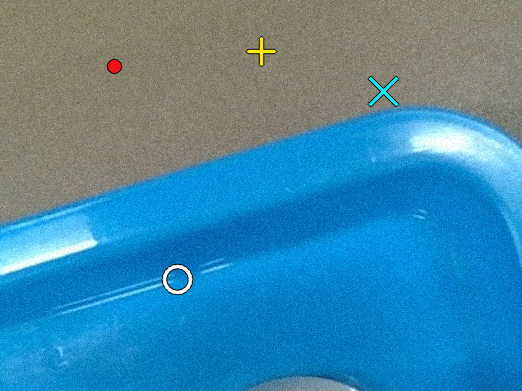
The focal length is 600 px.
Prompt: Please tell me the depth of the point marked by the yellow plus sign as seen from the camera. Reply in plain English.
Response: That's 17.2 cm.

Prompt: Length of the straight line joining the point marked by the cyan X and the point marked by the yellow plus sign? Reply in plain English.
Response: It's about 3.6 cm.

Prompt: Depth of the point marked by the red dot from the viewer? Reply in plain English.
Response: About 17.8 cm from the camera.

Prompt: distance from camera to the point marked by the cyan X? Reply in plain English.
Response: Somewhere near 16.7 cm.

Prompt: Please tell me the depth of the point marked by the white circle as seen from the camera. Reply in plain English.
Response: It's 16.9 cm away.

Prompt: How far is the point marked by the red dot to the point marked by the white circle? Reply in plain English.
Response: It comes to 6.4 cm.

